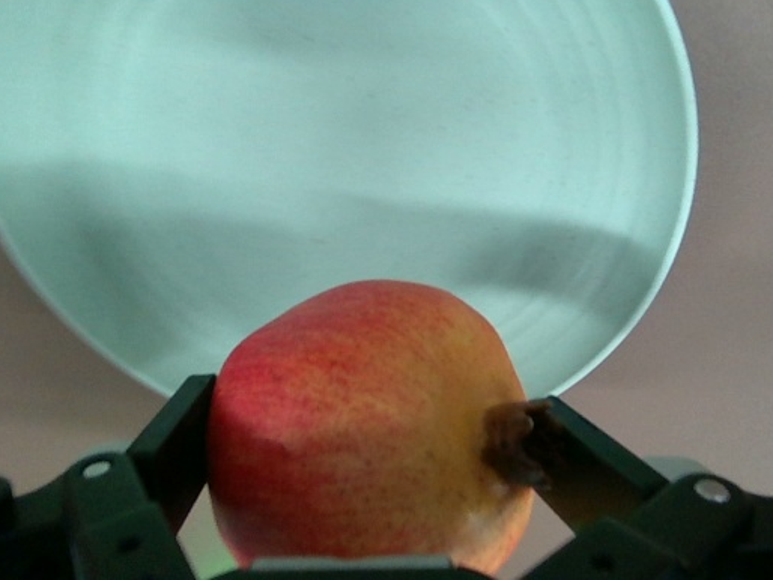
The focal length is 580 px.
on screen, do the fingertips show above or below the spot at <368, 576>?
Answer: The fingertips appear above the spot at <368, 576> in the picture.
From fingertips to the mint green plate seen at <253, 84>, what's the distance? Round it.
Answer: The distance separating the mint green plate seen at <253, 84> from the fingertips is 11 centimetres.
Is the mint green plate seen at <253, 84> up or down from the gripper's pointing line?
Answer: To aim directly at the mint green plate seen at <253, 84>, the end effector must shift, in its own frame, up.
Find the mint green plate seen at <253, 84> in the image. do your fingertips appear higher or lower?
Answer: The fingertips are lower in the image.
